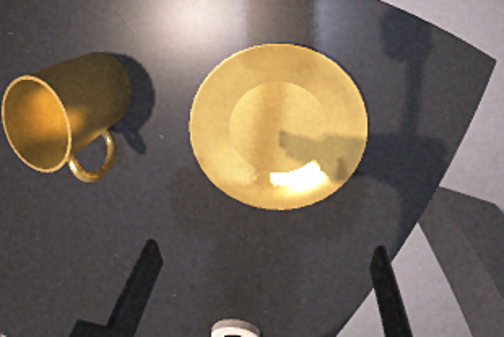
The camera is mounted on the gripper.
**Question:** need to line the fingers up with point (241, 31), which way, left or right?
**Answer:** Left

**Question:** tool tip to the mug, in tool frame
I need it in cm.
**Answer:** 15.6 cm left, then 4.8 cm up, then 10.6 cm forward

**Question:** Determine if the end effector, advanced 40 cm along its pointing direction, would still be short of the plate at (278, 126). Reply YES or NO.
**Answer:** NO

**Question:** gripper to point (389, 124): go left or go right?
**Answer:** Right

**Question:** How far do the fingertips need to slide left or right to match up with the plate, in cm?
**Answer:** 0.1 cm right

